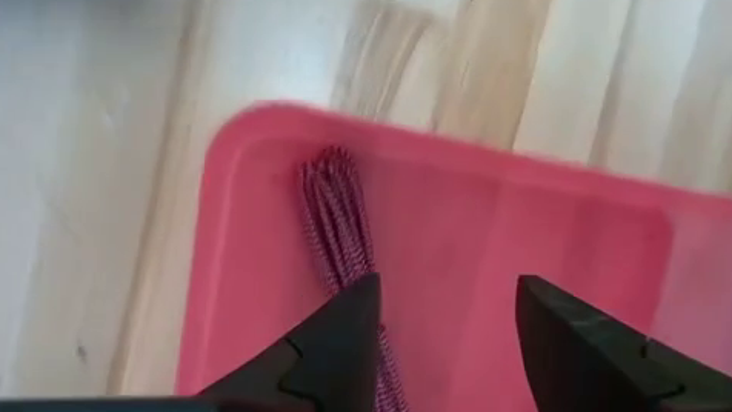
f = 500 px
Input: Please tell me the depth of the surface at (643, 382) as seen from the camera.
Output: about 5.9 centimetres
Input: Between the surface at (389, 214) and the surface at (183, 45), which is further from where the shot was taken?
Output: the surface at (389, 214)
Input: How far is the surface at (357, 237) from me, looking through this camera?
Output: about 20.5 centimetres
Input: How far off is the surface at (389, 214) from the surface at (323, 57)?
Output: about 6.9 centimetres
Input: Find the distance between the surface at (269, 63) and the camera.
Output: about 19.1 centimetres
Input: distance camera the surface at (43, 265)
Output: about 17.9 centimetres
